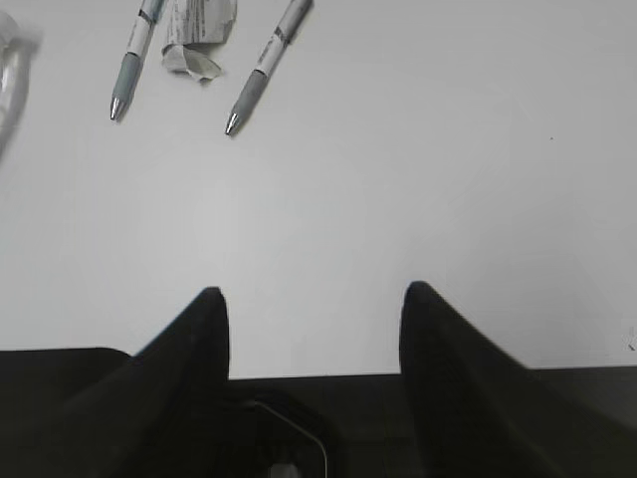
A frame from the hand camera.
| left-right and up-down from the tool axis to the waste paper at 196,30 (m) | 0.084 to the left, 0.051 up |
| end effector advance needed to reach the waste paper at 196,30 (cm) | 29.7 |
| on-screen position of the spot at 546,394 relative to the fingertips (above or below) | below |
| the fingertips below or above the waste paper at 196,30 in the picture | below |
